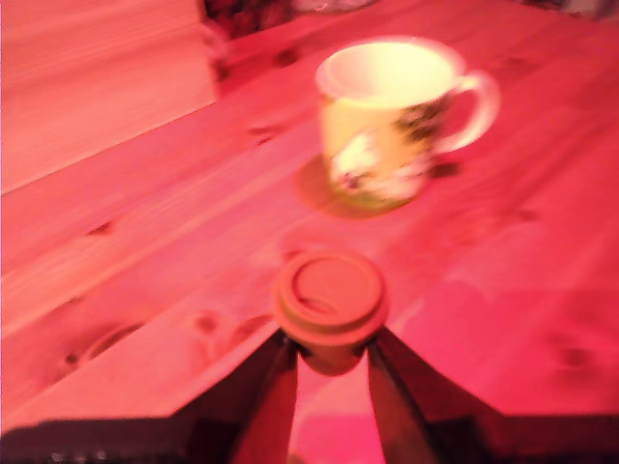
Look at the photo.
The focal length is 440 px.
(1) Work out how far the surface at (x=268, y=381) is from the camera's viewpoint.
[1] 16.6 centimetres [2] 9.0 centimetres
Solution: 2
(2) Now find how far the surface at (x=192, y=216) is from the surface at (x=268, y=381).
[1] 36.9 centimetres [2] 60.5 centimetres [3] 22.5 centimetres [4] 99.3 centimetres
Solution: 3
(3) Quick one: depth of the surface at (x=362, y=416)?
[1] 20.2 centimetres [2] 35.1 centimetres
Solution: 1
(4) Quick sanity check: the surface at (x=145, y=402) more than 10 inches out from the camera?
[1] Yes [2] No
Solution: 2
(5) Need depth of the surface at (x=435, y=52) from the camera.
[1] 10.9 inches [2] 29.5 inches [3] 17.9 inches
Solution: 1
